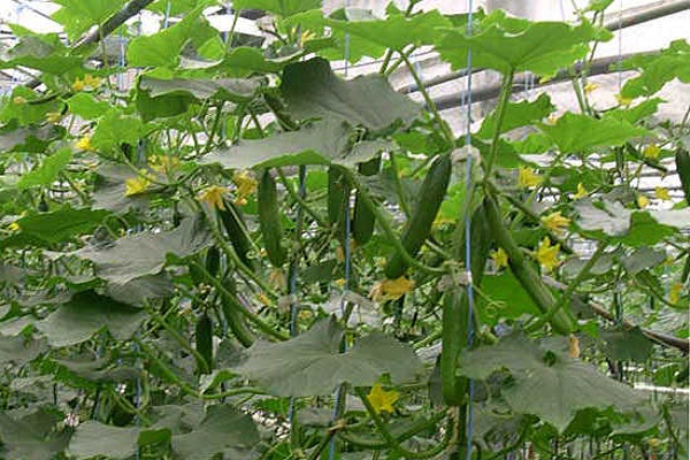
<question>Tell me which is bigger: the green cucumber @ (x=422, y=214) or the green leaf @ (x=327, y=361).</question>
<answer>I think the green leaf.</answer>
<question>Range to the green cucumber @ (x=422, y=214)? Round it.</question>
<answer>The depth is 1.7 m.</answer>
